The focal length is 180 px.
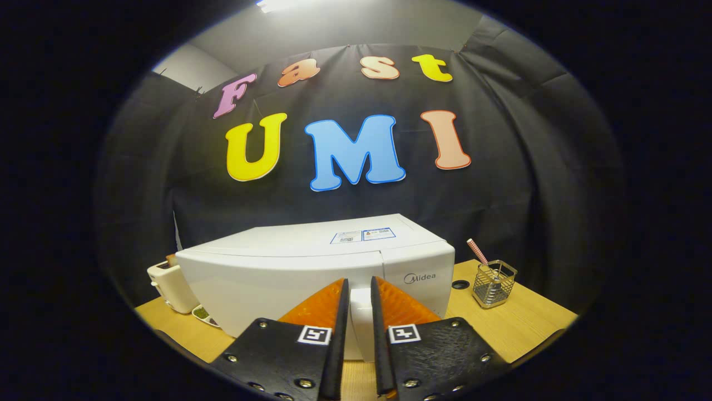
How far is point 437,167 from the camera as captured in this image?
0.602 m

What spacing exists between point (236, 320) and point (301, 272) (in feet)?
0.559

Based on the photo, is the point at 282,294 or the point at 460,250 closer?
the point at 282,294

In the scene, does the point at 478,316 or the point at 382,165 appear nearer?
the point at 478,316

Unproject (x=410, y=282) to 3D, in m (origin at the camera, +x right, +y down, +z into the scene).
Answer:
(0.048, 0.082, 0.155)

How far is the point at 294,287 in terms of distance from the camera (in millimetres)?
152

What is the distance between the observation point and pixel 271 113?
623 millimetres

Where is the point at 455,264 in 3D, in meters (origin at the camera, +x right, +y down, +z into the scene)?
(0.337, 0.232, 0.554)

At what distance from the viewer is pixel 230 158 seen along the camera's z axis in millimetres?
623

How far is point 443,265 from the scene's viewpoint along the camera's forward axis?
0.155 meters

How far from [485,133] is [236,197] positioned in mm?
1067

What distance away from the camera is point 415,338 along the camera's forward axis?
5.8 centimetres

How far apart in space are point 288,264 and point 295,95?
0.813 m

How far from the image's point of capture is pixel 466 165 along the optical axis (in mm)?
590

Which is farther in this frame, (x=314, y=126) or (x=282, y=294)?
(x=314, y=126)

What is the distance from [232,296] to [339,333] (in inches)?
7.09

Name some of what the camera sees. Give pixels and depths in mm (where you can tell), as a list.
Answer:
- white microwave (290, 278): 151 mm
- wire mesh holder (493, 284)
- wooden table (517, 322)
- cream toaster (169, 287)

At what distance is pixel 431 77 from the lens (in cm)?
60.6
